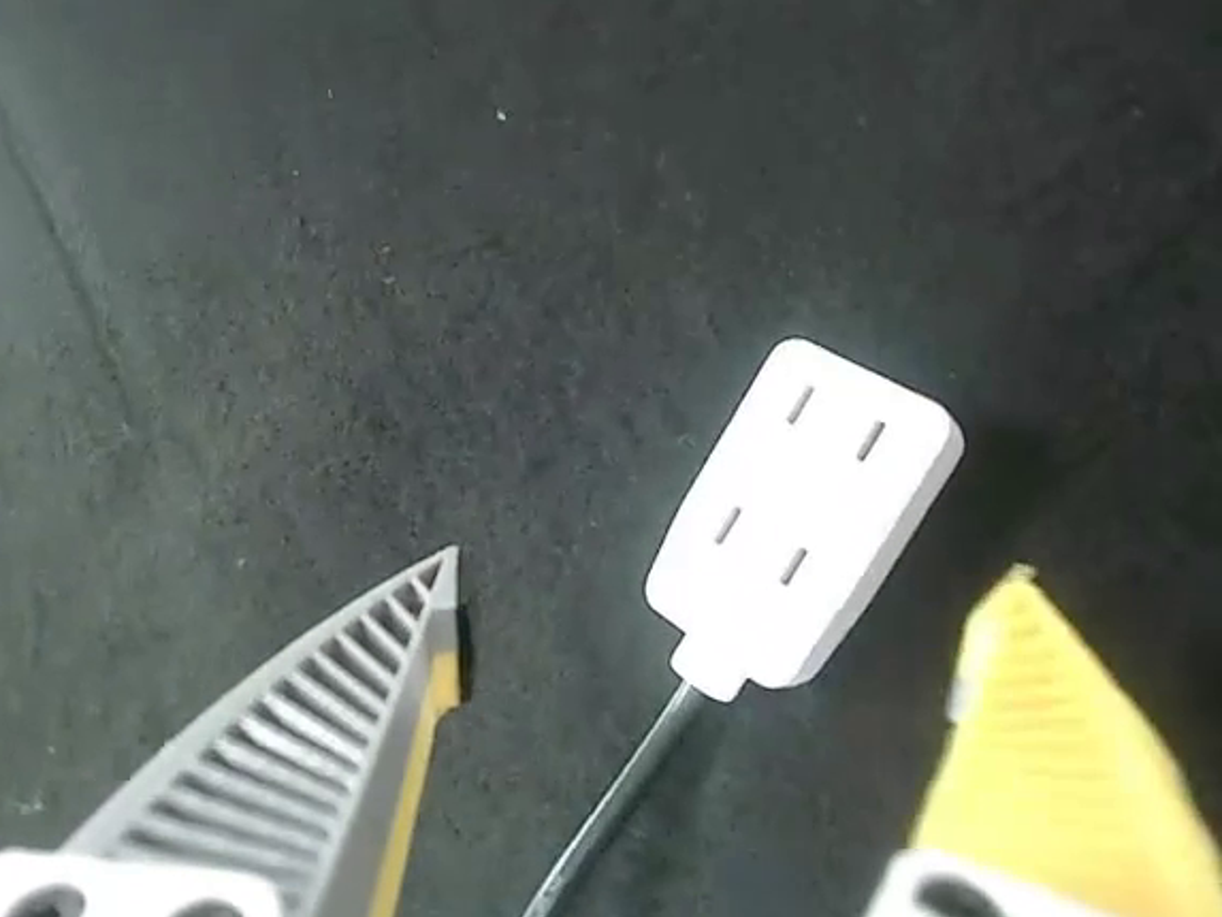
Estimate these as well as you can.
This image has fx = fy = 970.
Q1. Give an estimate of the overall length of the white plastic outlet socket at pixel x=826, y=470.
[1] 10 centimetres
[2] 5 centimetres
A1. [2]

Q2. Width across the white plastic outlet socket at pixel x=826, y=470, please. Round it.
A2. 3 centimetres

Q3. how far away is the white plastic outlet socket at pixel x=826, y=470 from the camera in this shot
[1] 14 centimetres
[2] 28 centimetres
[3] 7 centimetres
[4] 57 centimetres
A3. [1]

